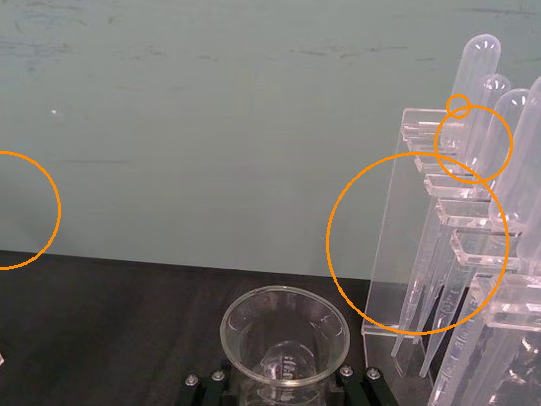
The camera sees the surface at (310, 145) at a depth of 60.2 centimetres.
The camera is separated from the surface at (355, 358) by 30.0 centimetres.
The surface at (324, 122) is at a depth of 57.9 centimetres.
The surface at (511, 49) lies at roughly 50.0 centimetres from the camera.
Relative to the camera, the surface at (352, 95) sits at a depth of 55.2 centimetres.
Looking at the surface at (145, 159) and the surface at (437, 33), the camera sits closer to the surface at (437, 33).
